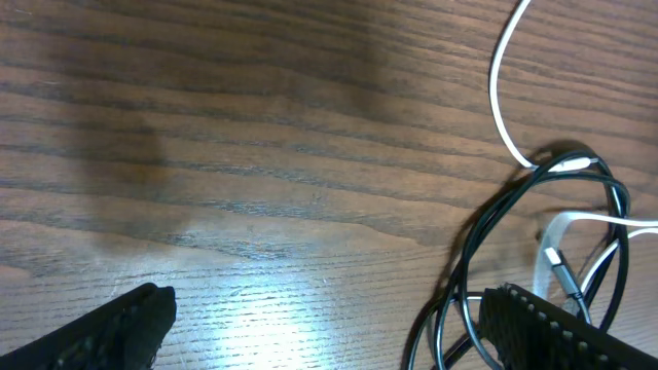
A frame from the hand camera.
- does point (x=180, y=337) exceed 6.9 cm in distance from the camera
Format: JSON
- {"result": true}
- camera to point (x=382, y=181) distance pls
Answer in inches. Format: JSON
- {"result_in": 6.2}
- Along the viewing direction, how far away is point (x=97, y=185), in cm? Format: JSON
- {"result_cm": 12.1}
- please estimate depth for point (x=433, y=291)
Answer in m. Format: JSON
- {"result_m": 0.179}
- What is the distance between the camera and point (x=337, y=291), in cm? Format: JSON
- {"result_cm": 16.0}
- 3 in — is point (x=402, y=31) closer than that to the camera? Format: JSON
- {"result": false}
